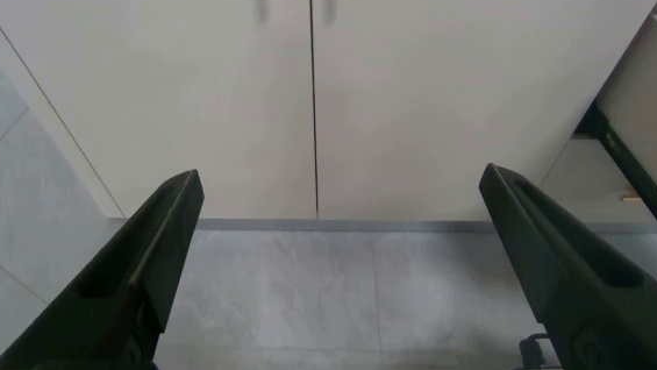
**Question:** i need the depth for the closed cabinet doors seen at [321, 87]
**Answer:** Around 20.6in.

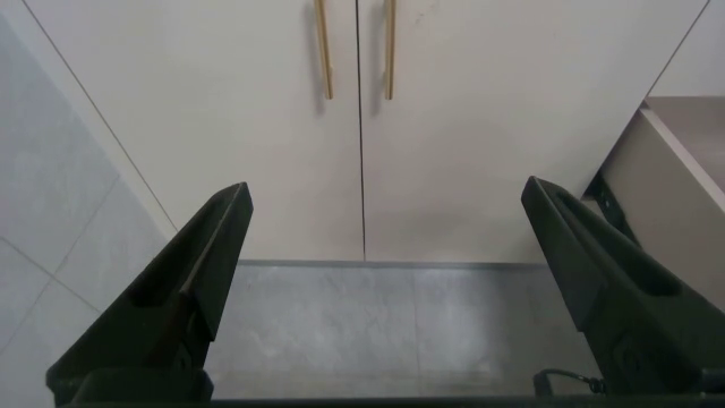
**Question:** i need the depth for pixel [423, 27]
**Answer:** Around 16.9in.

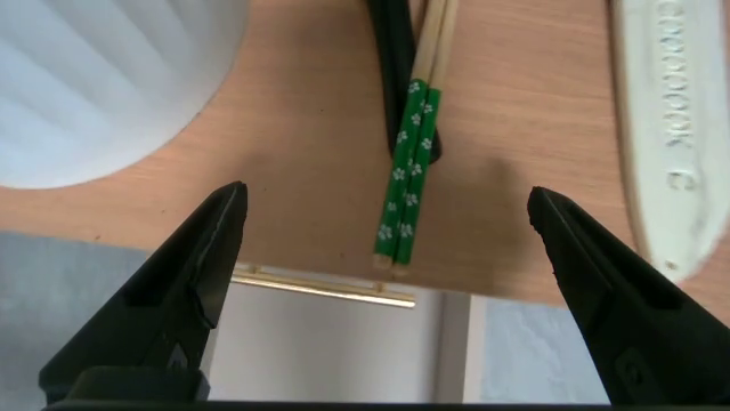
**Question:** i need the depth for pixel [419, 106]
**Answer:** Around 6.2in.

